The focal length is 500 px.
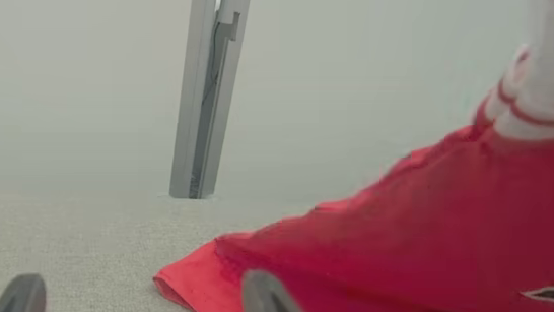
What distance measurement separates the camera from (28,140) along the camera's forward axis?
666 mm

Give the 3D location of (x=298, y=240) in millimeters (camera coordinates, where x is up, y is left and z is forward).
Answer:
(-47, -12, 284)

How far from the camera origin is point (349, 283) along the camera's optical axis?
0.29 meters

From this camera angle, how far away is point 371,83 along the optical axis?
2.586 feet

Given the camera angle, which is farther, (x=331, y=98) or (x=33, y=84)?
(x=331, y=98)

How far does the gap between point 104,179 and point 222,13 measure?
0.916ft

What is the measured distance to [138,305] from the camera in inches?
10.93

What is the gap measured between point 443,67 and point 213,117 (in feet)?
1.08

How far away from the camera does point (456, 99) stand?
83.2 cm

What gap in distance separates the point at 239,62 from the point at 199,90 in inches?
2.61

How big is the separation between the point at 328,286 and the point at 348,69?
1.687 ft

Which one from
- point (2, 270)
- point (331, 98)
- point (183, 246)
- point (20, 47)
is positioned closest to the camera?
point (2, 270)

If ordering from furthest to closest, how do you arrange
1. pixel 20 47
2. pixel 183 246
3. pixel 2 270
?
pixel 20 47 → pixel 183 246 → pixel 2 270

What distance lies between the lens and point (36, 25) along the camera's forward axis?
61.9 cm

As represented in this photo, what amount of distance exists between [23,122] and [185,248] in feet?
1.40

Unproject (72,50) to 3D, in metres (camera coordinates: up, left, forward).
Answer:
(0.141, 0.264, 0.644)

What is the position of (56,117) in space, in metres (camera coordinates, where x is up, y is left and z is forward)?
(0.059, 0.302, 0.667)

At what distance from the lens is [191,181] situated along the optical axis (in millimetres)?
771

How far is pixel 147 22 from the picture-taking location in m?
0.66

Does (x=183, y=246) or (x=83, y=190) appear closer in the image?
(x=183, y=246)

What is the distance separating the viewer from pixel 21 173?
67.8 centimetres

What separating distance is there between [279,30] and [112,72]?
0.754ft
